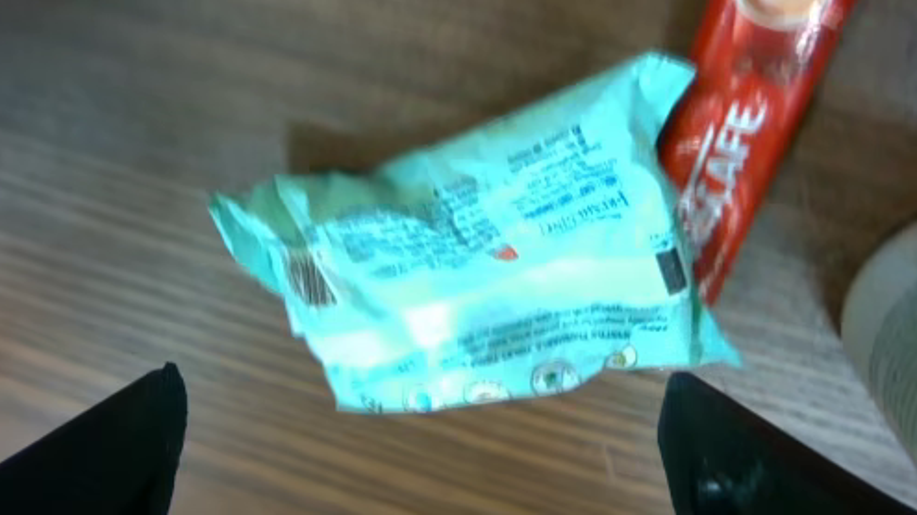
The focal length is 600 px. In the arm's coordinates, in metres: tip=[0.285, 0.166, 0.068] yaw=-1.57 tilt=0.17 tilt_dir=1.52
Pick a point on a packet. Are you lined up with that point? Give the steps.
Packet: at (475, 271)
Where the gripper would land: (458, 244)
Gap right in the image ≈ 0.004 m
Gap up in the image ≈ -0.007 m
Image right, in the arm's axes = (cos(yaw), sin(yaw)) = (cos(-1.57), sin(-1.57)) = (0.001, -1.000)
Image up, in the arm's axes = (-sin(yaw), cos(yaw)) = (1.000, 0.001)
Move = gap right × image right + gap up × image up = 0.004 × (0.001, -1.000) + (-0.007) × (1.000, 0.001) = (-0.007, -0.004) m
Goal = tip + move = (0.285, 0.166) + (-0.007, -0.004) = (0.278, 0.162) m
Length of the move = √((-0.007)² + (-0.004)²) = 0.008 m
Lined up (within 0.02 m)? 0.008 < 0.02, so yes
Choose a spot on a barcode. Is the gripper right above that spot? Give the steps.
Barcode: at (306, 280)
Where the gripper would land: (458, 244)
Gap right in the image ≈ -0.037 m
Gap up in the image ≈ -0.013 m
Image right, in the arm's axes = (cos(yaw), sin(yaw)) = (cos(-1.57), sin(-1.57)) = (0.001, -1.000)
Image up, in the arm's axes = (-sin(yaw), cos(yaw)) = (1.000, 0.001)
Move = gap right × image right + gap up × image up = -0.037 × (0.001, -1.000) + (-0.013) × (1.000, 0.001) = (-0.013, 0.037) m
Goal = tip + move = (0.285, 0.166) + (-0.013, 0.037) = (0.272, 0.203) m
Length of the move = √((-0.013)² + 0.037²) = 0.039 m
Lined up (within 0.02 m)? 0.039 ≥ 0.02, so no
